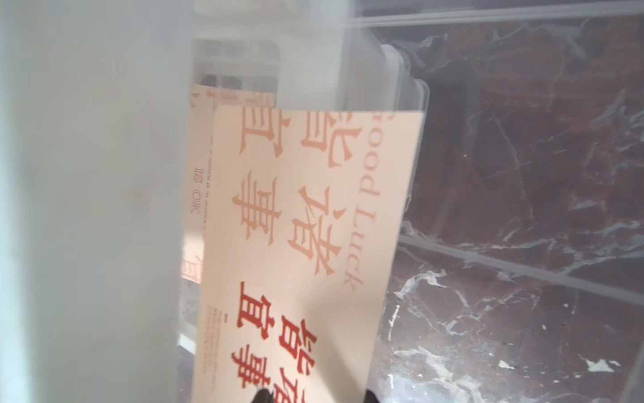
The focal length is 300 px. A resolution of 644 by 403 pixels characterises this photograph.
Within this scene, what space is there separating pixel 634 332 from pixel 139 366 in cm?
25.4

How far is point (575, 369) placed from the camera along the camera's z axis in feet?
0.628

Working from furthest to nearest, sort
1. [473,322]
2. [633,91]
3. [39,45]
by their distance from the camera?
[473,322] > [633,91] > [39,45]

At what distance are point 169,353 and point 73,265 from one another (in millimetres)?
29

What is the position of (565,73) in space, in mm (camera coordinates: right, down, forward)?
(143, -69, 191)

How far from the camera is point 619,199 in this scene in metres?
0.180

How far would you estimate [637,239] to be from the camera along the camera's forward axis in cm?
17.7

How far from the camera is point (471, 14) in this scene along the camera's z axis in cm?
21.2

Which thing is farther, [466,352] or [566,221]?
[466,352]

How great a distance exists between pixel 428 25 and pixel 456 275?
0.166m

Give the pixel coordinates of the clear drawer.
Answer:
[591, 279]

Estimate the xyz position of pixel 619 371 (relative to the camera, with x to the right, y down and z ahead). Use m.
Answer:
(0.179, 0.096, 0.181)

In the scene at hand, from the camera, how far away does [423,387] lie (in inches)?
9.35

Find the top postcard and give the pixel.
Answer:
(302,238)

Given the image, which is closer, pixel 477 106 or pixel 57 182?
pixel 57 182

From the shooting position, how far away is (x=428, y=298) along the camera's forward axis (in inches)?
9.17

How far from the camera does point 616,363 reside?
18.2 centimetres

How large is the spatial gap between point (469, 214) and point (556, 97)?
8.0cm

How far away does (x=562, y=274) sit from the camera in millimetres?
193
